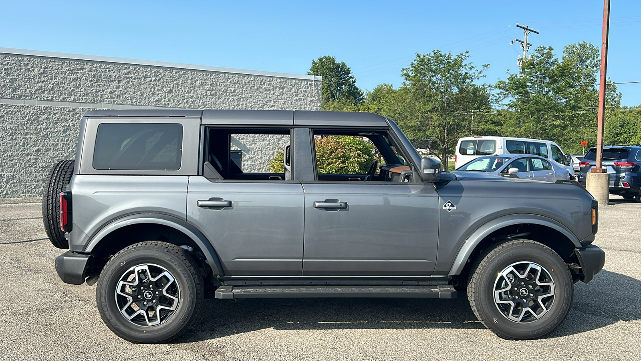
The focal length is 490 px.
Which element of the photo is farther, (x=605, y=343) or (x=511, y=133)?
(x=511, y=133)

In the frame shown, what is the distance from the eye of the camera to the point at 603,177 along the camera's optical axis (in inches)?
577

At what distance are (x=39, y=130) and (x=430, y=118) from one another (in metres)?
22.4

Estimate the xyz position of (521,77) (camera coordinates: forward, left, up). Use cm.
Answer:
(2667, -1102, 566)

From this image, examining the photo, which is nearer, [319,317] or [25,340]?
[25,340]

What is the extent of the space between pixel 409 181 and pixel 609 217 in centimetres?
1015

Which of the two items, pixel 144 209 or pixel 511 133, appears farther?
pixel 511 133

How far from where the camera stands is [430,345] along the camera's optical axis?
3908 millimetres

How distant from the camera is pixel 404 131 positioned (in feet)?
102

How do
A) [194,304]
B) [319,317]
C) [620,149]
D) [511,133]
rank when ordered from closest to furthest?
[194,304], [319,317], [620,149], [511,133]

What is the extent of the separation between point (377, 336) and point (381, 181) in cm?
131

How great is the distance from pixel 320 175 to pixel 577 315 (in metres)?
2.83

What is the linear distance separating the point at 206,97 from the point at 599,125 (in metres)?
12.8

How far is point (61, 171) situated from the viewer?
14.2 feet

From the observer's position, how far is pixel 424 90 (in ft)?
100

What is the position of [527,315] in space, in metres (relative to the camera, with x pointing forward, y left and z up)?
(4.11, -1.75, -1.14)

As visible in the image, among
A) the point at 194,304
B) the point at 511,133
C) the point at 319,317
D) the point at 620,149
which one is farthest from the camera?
the point at 511,133

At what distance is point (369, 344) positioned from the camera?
3934mm

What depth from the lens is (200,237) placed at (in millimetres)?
3959

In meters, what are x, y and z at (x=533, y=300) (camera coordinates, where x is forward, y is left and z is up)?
(4.10, -1.80, -1.01)

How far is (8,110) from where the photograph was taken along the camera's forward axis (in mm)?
14734

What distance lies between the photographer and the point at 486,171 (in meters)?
13.0

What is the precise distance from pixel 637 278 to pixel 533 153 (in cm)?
1236
